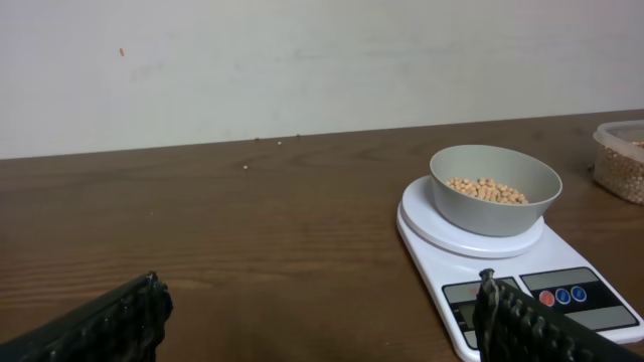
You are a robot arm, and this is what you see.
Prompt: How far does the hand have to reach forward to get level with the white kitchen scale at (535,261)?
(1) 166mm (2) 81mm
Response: (1) 166mm

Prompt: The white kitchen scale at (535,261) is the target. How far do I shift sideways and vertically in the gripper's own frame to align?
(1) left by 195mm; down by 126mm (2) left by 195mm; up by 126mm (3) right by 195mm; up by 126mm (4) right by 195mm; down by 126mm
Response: (4) right by 195mm; down by 126mm

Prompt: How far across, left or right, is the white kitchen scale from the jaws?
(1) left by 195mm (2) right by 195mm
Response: (2) right by 195mm

